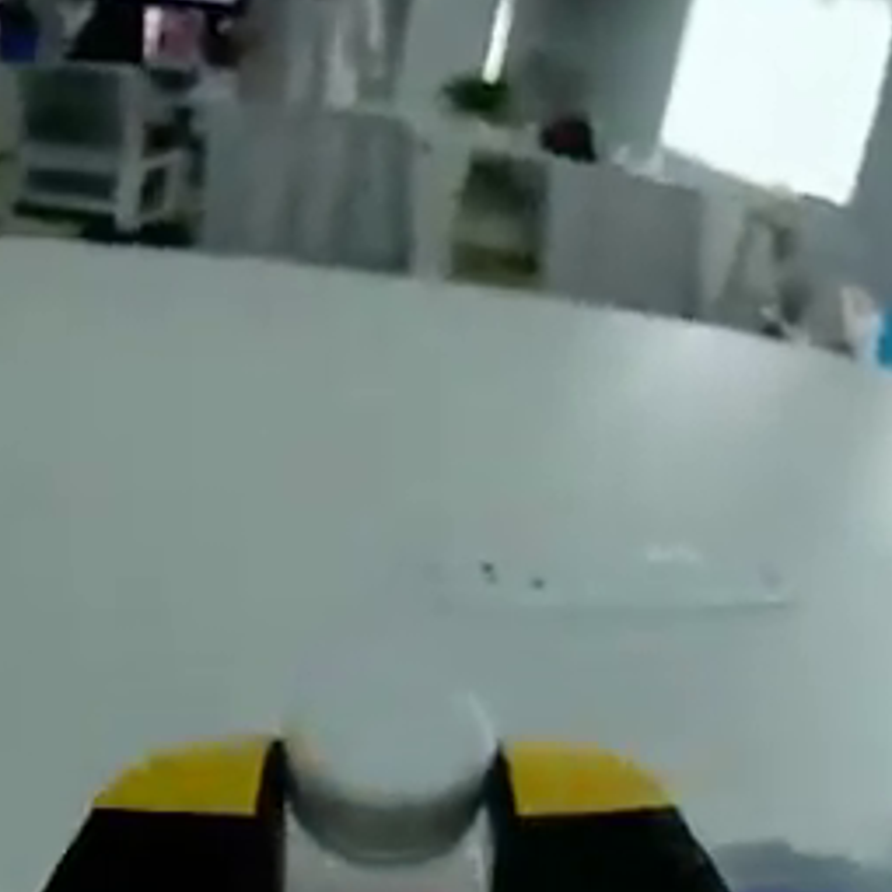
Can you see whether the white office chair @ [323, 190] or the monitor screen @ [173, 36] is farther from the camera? the monitor screen
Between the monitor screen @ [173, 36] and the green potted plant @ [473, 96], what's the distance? 1418 millimeters
